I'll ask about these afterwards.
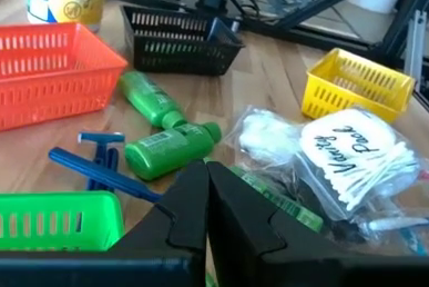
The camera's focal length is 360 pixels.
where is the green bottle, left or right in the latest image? left
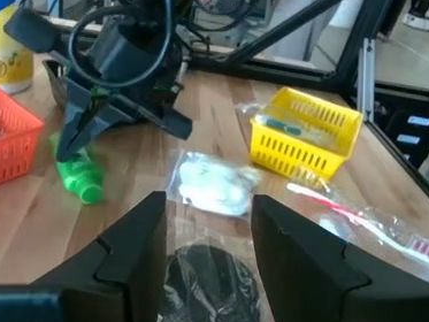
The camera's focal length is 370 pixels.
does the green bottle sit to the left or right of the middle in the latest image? left
